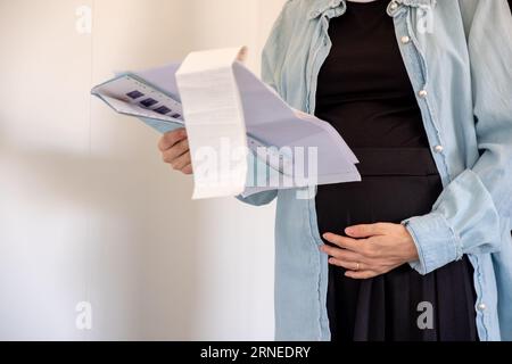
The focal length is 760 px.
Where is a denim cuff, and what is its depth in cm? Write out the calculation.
Pixel: (434, 242)
Endpoints: (422, 216), (444, 265)
Size in pixels = √((444 - 422)² + (265 - 216)²) = 54 px
Actual size ≈ 9.5 cm
Distance from the camera = focal length · actual size / size in pixels = 760 · 9.5 / 54 = 133.7 cm
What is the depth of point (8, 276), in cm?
172.7
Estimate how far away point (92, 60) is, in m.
1.81
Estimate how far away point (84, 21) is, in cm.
180.2
